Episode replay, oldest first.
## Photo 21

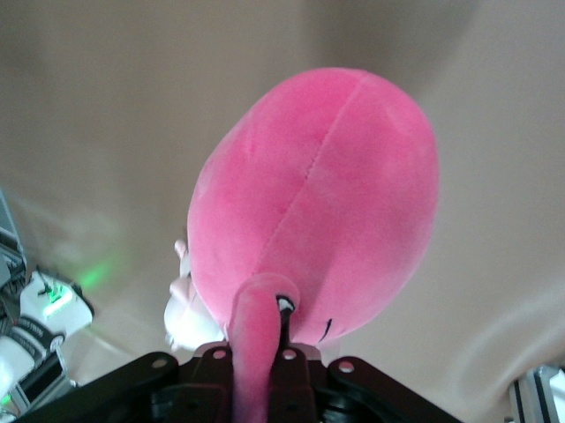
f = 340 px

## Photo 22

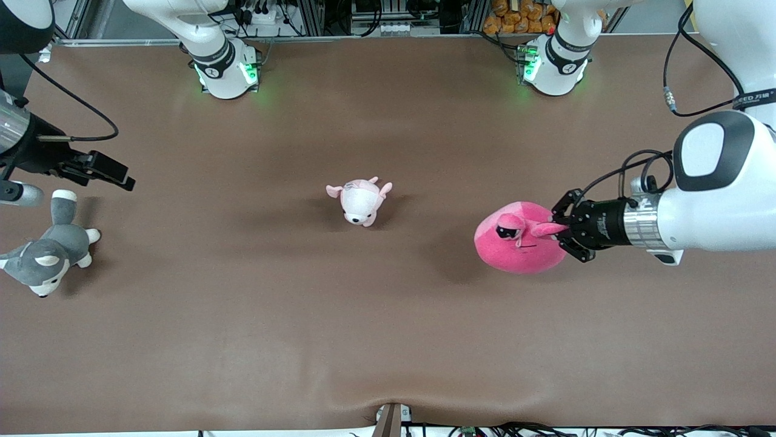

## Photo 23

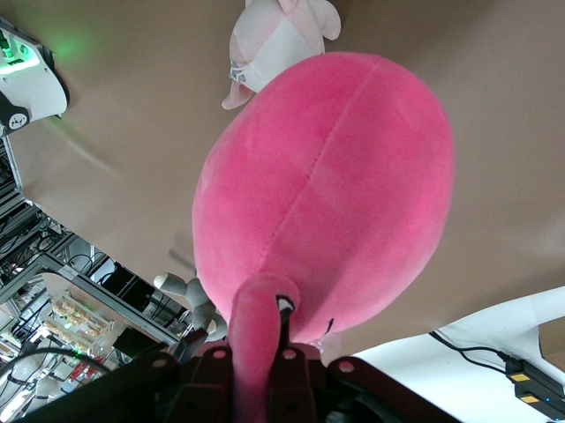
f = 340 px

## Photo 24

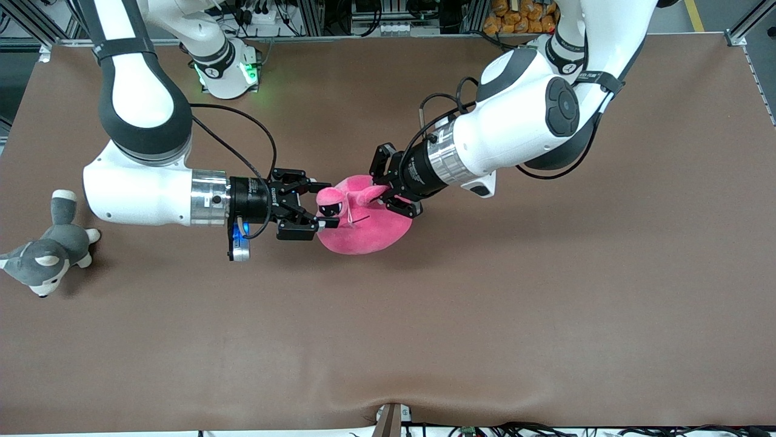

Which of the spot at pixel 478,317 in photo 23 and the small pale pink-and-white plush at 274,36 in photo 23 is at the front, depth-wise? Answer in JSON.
{"answer": "small pale pink-and-white plush at 274,36 in photo 23"}

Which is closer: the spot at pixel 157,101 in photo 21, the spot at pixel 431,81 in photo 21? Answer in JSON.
{"answer": "spot at pixel 431,81 in photo 21"}

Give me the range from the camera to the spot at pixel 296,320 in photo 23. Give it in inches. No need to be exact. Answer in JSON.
{"answer_in": 5}

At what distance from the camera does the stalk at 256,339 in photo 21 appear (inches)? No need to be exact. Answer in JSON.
{"answer_in": 4}

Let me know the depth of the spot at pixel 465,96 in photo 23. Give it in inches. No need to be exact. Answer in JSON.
{"answer_in": 16}

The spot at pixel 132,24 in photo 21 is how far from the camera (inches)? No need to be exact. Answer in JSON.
{"answer_in": 18}

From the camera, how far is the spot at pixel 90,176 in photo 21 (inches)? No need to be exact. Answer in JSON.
{"answer_in": 26}

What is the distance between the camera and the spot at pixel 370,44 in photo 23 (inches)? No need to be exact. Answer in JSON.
{"answer_in": 16}

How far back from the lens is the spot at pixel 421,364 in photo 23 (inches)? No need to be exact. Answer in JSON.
{"answer_in": 34}

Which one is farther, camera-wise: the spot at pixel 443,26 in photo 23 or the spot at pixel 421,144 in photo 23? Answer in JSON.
{"answer": "spot at pixel 443,26 in photo 23"}

